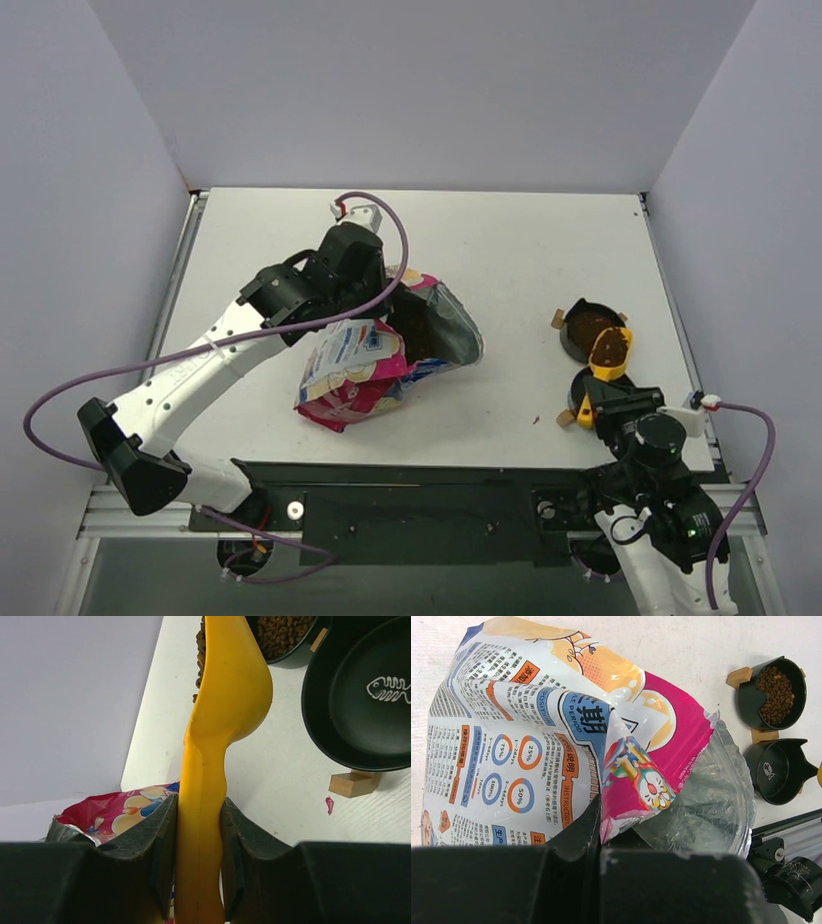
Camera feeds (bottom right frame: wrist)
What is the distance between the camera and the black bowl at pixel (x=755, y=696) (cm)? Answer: Looks like 44 centimetres.
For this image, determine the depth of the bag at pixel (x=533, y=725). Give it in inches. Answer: It's about 7 inches away.
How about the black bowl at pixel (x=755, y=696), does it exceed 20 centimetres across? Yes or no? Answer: No
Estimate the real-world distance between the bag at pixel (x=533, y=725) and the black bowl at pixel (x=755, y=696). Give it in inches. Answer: Around 16 inches, point to point.
